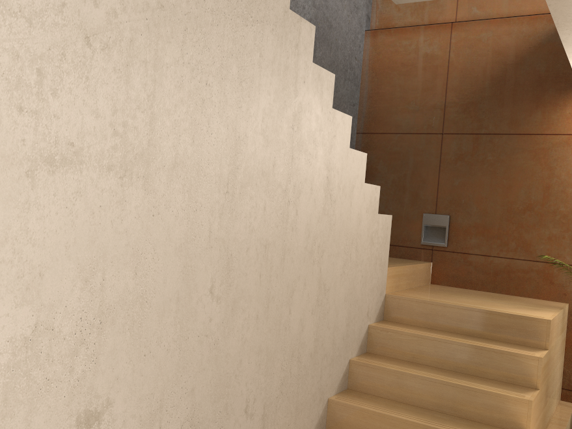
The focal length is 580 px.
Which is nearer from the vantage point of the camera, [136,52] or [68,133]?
[68,133]

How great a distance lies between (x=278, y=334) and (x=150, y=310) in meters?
0.90

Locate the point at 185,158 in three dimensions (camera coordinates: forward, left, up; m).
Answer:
(2.14, 0.37, 0.21)

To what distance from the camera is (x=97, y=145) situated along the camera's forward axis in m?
1.80

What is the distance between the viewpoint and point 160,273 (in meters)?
2.07

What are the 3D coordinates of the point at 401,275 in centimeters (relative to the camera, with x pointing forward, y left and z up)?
(418, -84, -44)

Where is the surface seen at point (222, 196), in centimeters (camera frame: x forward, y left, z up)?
(234, 26, 7)

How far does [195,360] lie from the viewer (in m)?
2.28

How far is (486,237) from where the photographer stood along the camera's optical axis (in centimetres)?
457

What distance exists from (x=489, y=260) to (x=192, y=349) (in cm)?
303

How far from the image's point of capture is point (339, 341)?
3380 mm

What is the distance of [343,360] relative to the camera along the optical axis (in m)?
3.44

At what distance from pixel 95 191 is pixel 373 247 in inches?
87.9

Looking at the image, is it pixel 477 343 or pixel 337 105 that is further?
pixel 337 105

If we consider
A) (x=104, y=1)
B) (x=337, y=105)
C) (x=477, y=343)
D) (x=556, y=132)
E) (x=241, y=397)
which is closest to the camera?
(x=104, y=1)

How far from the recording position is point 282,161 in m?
2.70

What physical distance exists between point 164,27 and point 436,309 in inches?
102

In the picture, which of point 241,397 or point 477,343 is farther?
point 477,343

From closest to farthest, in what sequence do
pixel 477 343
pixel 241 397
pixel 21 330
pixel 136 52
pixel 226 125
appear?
pixel 21 330, pixel 136 52, pixel 226 125, pixel 241 397, pixel 477 343

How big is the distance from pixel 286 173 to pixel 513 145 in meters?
2.52

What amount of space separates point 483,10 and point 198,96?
11.4ft

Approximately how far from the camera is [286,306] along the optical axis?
284 cm

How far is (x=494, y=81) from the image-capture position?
4577 millimetres
